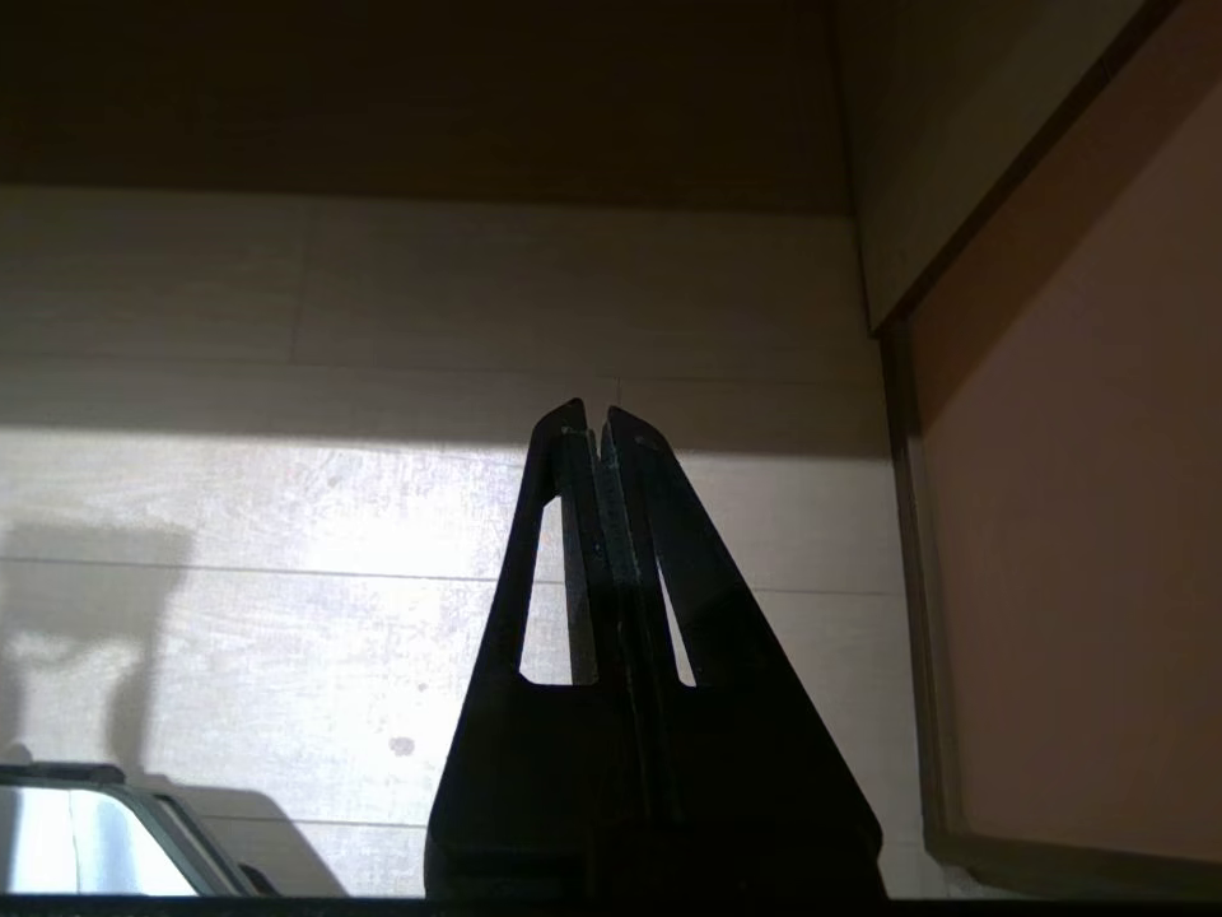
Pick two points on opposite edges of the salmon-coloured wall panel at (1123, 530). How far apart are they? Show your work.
Physical size ≈ 44.6 cm
Edges: (1123, 70), (1123, 851)
Size in pixels = 851 − 70 = 781 px
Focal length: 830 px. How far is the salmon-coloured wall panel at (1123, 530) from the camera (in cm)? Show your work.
Depth = focal length × physical size / size in pixels = 830 × 44.6 / 781 = 47.4 cm
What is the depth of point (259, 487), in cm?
72.7
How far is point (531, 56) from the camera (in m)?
0.899
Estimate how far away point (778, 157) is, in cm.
86.1
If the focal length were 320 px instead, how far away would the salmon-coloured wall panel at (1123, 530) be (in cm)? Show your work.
Depth = focal length × physical size / size in pixels = 320 × 44.6 / 781 = 18.3 cm
